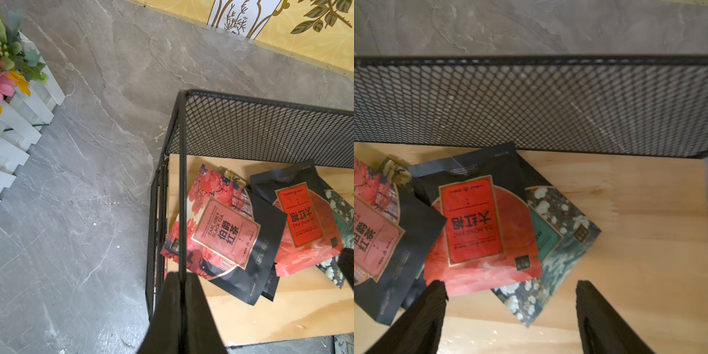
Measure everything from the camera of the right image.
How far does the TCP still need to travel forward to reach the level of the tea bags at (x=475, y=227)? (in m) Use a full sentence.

The forward offset of the tea bags at (x=475, y=227) from the gripper's fingertips along the approach axis is 0.045 m.

